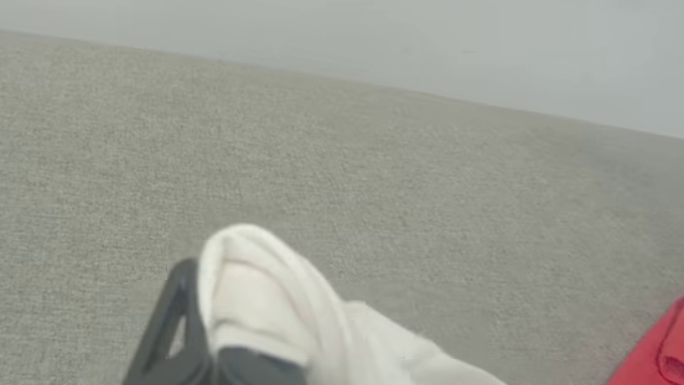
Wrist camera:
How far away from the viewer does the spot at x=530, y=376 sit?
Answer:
I'd say 0.282 metres.
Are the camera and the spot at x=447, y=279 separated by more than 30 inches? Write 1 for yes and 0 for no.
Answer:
0
